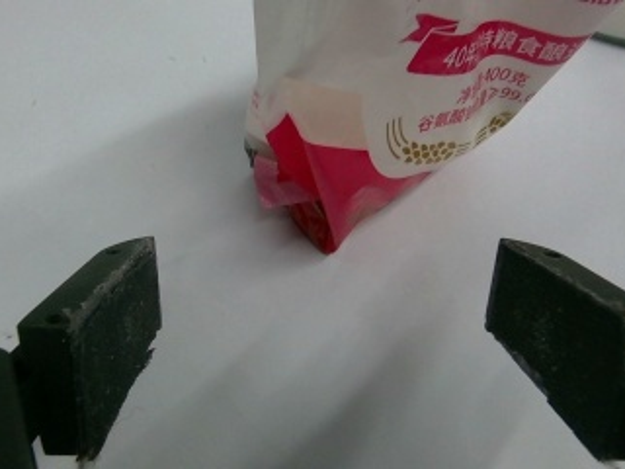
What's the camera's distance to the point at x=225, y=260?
Approx. 6.3 inches
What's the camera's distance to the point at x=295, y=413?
Approx. 5.2 inches
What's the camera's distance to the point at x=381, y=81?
Approx. 4.0 inches
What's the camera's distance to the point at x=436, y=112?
Approx. 4.7 inches
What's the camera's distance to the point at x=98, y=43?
Approx. 9.1 inches
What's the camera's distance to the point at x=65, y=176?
Approx. 6.8 inches
